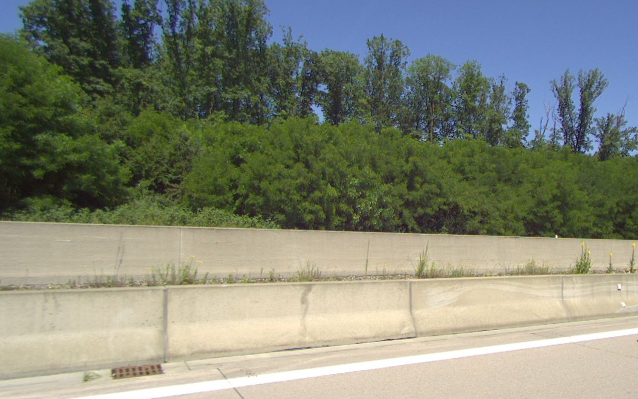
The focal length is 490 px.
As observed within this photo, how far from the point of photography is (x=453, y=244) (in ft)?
34.8

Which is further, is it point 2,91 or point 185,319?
point 2,91

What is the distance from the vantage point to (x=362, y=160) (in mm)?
34629

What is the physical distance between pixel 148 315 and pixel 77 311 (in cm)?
72

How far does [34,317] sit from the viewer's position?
5509 millimetres

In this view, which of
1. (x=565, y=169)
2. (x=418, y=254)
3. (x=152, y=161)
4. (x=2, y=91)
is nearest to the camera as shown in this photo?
(x=418, y=254)

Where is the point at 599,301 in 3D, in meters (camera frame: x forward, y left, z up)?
(5.02, -3.12, -1.09)

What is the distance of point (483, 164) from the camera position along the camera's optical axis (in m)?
42.3

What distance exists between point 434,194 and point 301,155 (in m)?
10.3

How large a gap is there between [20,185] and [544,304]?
110 feet

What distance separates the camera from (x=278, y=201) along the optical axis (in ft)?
110

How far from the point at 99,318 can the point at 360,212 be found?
27.5 m

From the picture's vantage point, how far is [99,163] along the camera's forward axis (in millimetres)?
31277

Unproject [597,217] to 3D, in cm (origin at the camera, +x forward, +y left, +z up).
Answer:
(4257, -2598, -152)

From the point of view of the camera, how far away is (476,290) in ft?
26.1

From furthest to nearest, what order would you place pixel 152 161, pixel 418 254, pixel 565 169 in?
pixel 565 169
pixel 152 161
pixel 418 254

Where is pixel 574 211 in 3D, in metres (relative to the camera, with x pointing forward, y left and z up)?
(39.69, -22.03, -0.92)

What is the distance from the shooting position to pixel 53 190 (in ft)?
103

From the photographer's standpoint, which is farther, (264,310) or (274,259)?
(274,259)

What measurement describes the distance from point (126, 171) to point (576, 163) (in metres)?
37.2

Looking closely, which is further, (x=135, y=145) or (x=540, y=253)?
(x=135, y=145)

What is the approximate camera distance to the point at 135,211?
99.1 feet

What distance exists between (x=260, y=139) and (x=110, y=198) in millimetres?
10812
